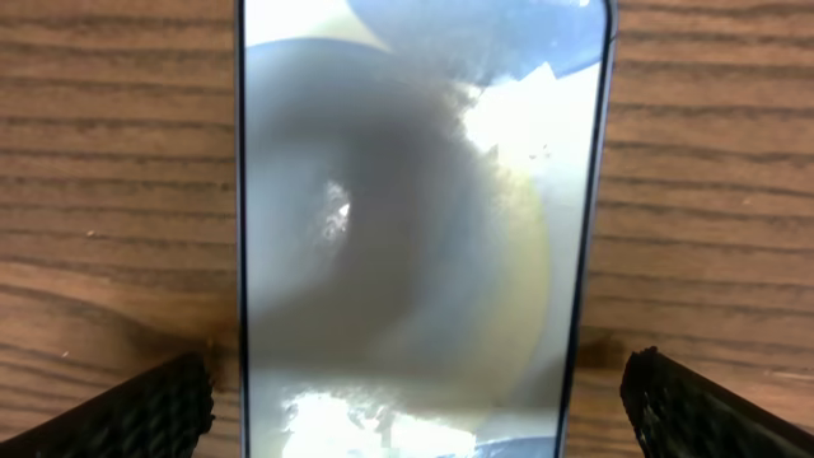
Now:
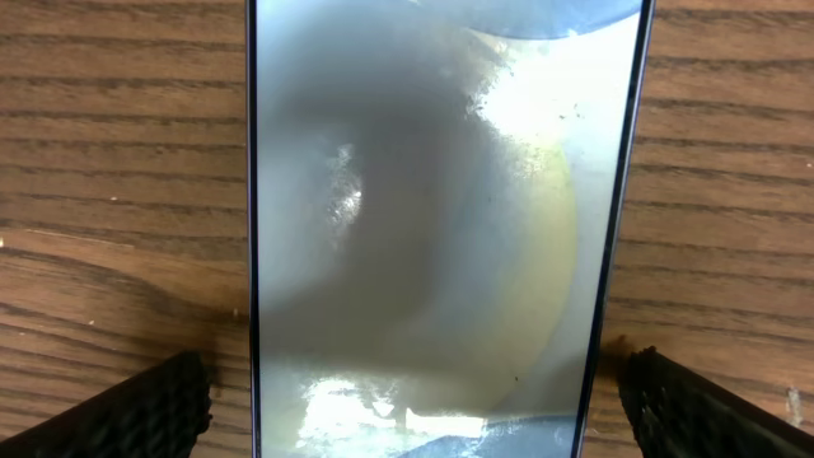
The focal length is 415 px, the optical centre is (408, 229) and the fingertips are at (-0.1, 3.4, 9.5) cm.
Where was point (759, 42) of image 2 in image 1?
[697, 91]
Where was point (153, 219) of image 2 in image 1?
[129, 253]
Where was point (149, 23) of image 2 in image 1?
[128, 68]
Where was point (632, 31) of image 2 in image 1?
[593, 80]
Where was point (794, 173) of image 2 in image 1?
[733, 209]
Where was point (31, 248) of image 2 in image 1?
[6, 282]
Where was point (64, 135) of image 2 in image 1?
[41, 172]
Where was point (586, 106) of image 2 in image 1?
[555, 147]
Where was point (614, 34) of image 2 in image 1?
[574, 82]
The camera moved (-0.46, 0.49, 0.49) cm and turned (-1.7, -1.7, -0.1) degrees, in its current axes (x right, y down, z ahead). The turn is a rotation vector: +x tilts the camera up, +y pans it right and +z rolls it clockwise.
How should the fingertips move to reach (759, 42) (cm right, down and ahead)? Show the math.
In image 1: (697, 91)
Lens distortion: small
Corrected for the turn = (697, 91) rotated by (1.7, 1.7, 0.1) degrees = (719, 75)
Shift in x = 719 - 759 = -40 px
Pixels from centre = 719 - 408 = 311 px
Depth = (focal length * move right - pixels from centre * move ahead) / shift = (415 * (-0.46) - 311 * 0.49) / (-40) = (-190.9 - 152.39) / (-40) = -343.29 / (-40) = 8.6 cm
Right of the camera ≈ 7.4 cm
Down from the camera ≈ -3.9 cm
Offset = (right, down, depth) - fingertips = (7.4, -3.9, 8.6) - (-0.1, 3.4, 9.5) = (7.5, -7.3, -0.9) cm
Is that point where the fingertips would close? no
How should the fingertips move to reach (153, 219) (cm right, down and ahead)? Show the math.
In image 1: (129, 253)
Lens distortion: small
Corrected for the turn = (129, 253) rotated by (1.7, 1.7, 0.1) degrees = (147, 240)
Shift in y = 240 - 219 = 21 px
Pixels from centre = 240 - 229 = 11 px
Depth = (focal length * move down - pixels from centre * move ahead) / shift = (415 * 0.49 - 11 * 0.49) / 21 = (203.35 - 5.39) / 21 = 197.96 / 21 = 9.4 cm
Right of the camera = (x - centre x) * depth / focal length = (153 - 408) * 9.4 / 415 = -5.8 cm
Down from the camera = (y - centre y) * depth / focal length = (219 - 229) * 9.4 / 415 = -0.2 cm
Offset = (right, down, depth) - fingertips = (-5.8, -0.2, 9.4) - (-0.1, 3.4, 9.5) = (-5.7, -3.6, -0.1) cm
Is that point where the fingertips would close? no
